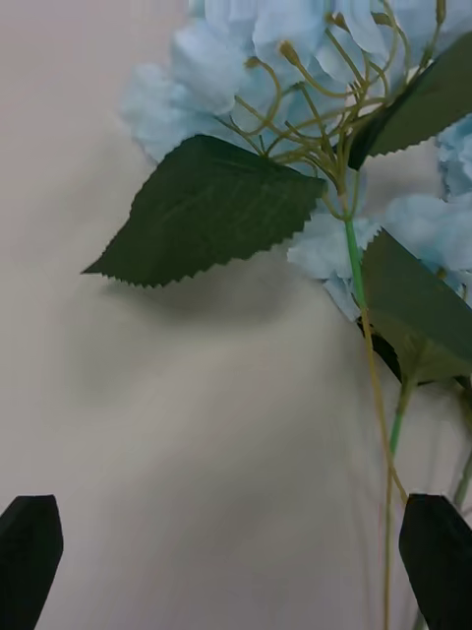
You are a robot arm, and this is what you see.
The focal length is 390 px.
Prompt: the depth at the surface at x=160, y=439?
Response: The distance between the lens and the surface at x=160, y=439 is 19.6 cm.

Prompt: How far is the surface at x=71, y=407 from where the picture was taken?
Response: Along the camera's viewing axis, the surface at x=71, y=407 is 18.3 cm out.

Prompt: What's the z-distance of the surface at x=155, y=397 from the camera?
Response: The range from the camera to the surface at x=155, y=397 is 19.8 cm.

